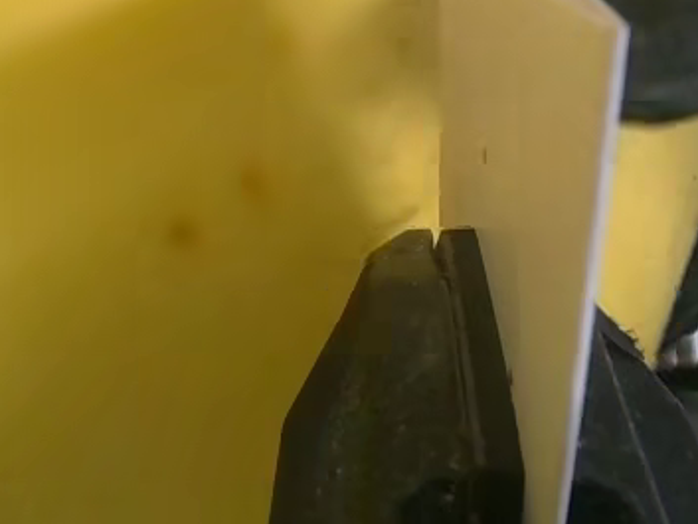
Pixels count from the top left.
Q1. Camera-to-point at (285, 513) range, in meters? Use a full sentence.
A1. Looking through the camera, the point at (285, 513) is about 0.062 m away.

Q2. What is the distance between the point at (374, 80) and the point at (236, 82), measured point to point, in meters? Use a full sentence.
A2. The point at (374, 80) and the point at (236, 82) are 0.032 m apart.

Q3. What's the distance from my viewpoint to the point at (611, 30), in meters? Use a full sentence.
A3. The estimated depth of the point at (611, 30) from the camera is 0.046 m.

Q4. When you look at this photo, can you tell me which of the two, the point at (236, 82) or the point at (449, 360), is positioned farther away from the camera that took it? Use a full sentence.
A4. Of the point at (236, 82) and the point at (449, 360), the more distant from the viewpoint is the point at (236, 82).

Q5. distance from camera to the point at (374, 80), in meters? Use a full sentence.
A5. The distance from the camera to the point at (374, 80) is 0.132 m.

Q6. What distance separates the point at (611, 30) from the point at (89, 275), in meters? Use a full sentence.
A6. Measured point to point, the point at (611, 30) and the point at (89, 275) are 0.063 m apart.

